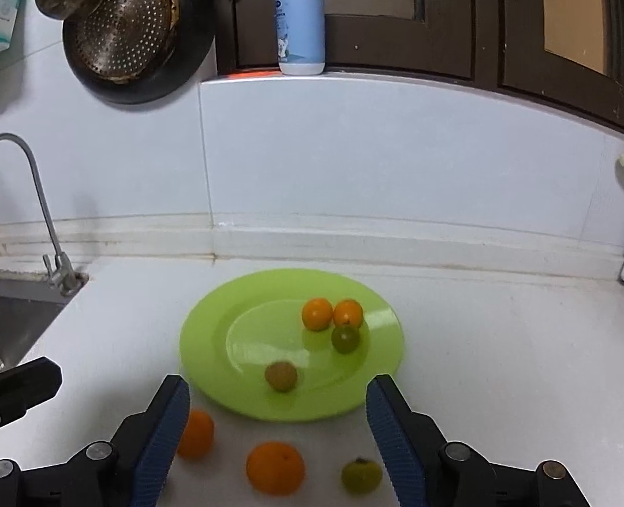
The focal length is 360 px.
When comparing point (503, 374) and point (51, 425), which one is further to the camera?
point (503, 374)

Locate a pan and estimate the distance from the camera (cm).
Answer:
(140,33), 32.0 cm

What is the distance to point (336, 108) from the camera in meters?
0.406

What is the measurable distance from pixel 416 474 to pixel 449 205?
0.439 metres

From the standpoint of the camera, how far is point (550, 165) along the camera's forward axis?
0.414 meters

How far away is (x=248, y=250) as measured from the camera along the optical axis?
0.492m

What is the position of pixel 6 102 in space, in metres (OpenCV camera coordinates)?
(-0.489, -0.269, 0.383)

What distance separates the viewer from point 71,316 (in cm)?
36.9

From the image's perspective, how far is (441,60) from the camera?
0.423 meters

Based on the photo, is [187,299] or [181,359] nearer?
[181,359]

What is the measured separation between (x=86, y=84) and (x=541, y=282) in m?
0.703

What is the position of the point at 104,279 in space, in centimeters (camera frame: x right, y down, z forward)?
(-29.6, 3.2, 44.5)

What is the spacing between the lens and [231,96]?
40.2cm

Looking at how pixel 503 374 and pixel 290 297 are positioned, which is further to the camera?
pixel 290 297

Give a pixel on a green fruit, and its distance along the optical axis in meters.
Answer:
(346, 339), 0.324 meters

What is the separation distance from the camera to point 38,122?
0.407 meters

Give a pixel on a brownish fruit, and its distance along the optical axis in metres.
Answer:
[281, 376], 0.279 metres

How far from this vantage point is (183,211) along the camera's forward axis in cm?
48.2

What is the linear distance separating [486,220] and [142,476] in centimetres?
50.5

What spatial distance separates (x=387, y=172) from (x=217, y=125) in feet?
0.732

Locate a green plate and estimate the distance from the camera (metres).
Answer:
(215, 345), 0.328 metres
